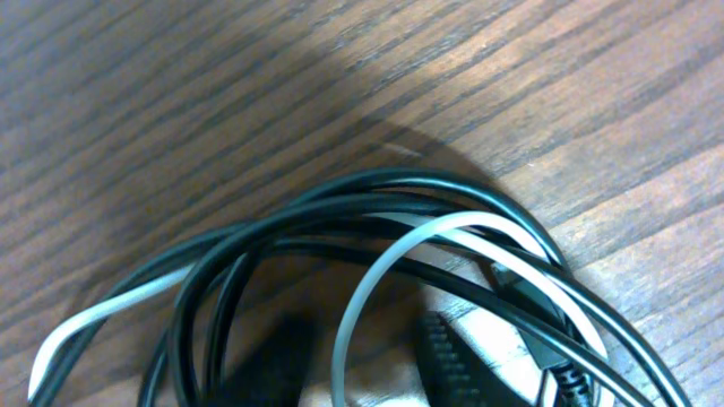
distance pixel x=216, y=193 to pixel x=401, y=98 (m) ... 0.05
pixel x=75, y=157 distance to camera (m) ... 0.09
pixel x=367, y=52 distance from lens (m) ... 0.09
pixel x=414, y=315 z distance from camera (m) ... 0.10
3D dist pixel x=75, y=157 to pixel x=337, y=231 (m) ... 0.07
